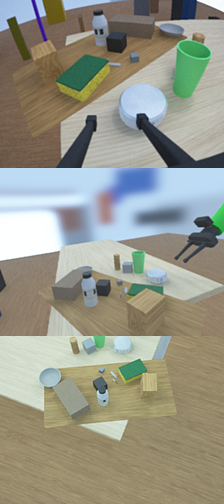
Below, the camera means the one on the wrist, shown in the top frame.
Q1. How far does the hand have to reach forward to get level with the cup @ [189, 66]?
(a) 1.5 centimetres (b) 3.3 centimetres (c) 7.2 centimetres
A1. c

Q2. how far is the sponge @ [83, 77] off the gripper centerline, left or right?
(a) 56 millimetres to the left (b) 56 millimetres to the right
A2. a

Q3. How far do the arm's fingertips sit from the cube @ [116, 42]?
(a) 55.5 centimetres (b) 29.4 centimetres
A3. b

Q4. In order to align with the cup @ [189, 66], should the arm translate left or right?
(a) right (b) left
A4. a

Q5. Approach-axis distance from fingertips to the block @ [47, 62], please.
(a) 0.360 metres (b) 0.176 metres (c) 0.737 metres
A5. b

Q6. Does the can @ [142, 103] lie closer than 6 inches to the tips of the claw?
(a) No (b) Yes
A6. b

